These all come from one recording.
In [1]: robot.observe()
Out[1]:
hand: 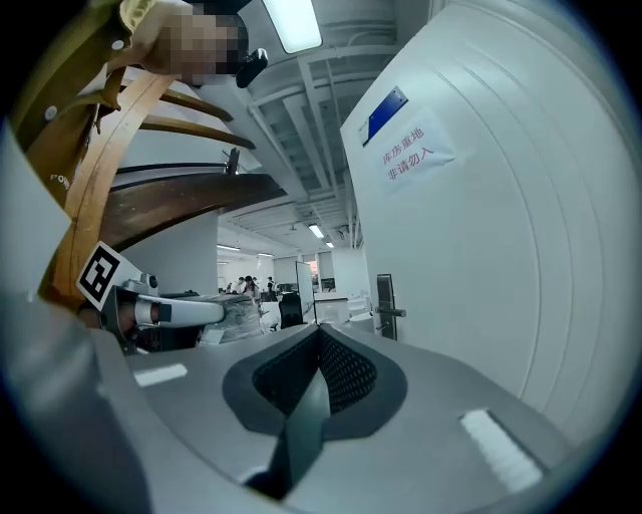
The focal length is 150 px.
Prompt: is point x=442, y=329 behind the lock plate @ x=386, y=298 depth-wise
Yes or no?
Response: No.

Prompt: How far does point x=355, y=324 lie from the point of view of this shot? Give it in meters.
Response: 2.763 meters.

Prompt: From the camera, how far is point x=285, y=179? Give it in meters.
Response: 1.712 meters.

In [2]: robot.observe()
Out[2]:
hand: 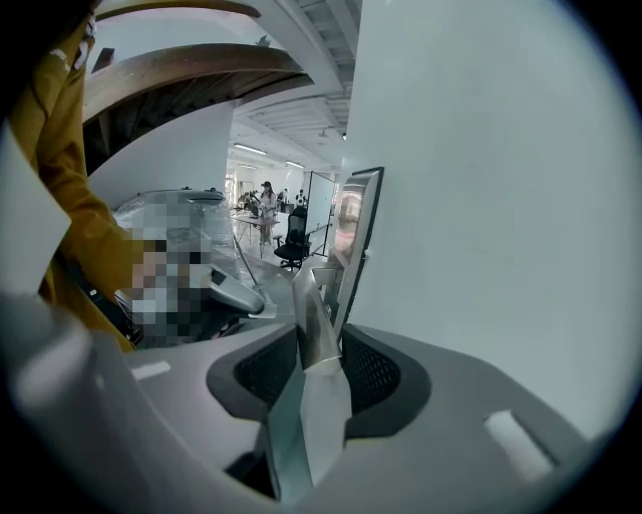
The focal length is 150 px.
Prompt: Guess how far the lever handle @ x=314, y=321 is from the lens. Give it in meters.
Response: 0.104 meters.

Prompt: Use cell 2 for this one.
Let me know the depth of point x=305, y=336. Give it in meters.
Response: 0.099 meters.

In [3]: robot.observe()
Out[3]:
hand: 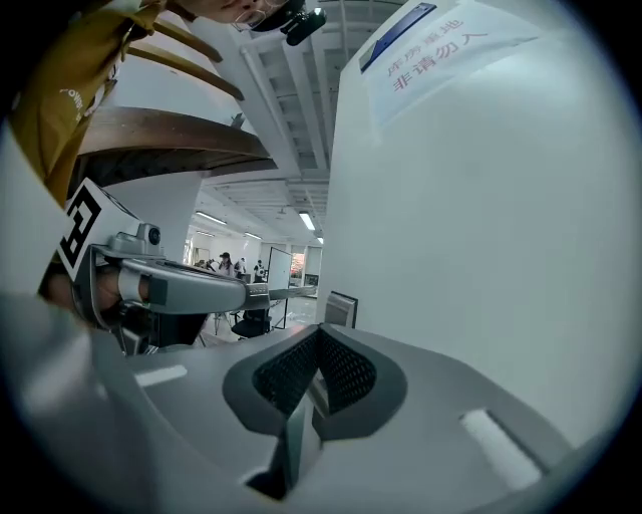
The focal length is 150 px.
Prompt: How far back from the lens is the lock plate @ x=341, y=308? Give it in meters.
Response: 0.228 meters.

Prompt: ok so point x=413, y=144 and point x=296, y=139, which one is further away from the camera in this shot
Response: Point x=296, y=139.

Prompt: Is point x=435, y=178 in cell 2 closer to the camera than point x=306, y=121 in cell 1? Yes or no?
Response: Yes.

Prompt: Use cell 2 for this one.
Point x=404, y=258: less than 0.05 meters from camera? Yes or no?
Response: No.

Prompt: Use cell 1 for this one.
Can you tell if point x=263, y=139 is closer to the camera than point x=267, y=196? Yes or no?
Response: Yes.

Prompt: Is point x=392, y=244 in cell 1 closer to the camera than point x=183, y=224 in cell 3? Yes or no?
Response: Yes.

